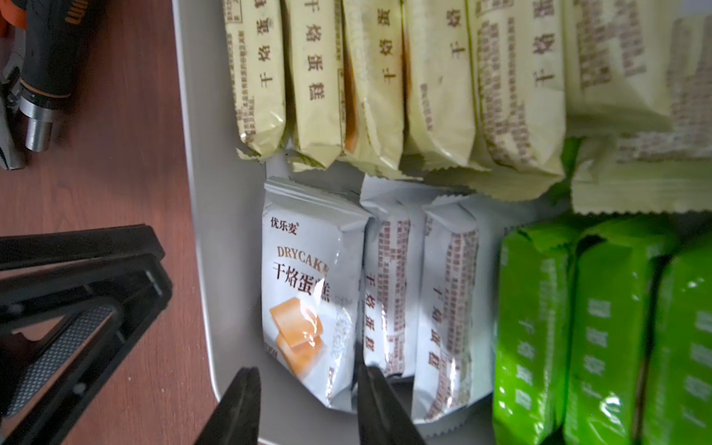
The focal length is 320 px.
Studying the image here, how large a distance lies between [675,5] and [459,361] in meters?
0.100

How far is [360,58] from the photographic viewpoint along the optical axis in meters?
0.097

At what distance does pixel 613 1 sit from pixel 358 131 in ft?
0.219

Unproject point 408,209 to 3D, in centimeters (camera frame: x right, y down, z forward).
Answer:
(1.7, -0.4, 11.4)

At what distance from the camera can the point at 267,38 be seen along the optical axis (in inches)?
4.21

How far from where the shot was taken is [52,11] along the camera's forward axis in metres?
0.147

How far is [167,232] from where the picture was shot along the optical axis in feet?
0.603

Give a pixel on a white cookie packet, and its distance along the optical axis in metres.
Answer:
[311,293], 0.123 metres

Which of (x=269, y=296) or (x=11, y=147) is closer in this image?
(x=269, y=296)

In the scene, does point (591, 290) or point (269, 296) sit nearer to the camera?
point (591, 290)

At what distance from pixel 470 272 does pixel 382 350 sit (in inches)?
1.62

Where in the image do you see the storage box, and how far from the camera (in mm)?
[210,241], 116 mm

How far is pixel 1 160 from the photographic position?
199mm

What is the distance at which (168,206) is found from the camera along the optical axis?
17.9 cm

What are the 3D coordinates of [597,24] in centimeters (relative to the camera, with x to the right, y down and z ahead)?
(5.7, -4.5, 8.4)

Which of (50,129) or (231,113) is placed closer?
(231,113)

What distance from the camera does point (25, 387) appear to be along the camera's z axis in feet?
0.295

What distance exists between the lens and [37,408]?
0.298 ft

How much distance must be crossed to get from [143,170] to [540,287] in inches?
7.96
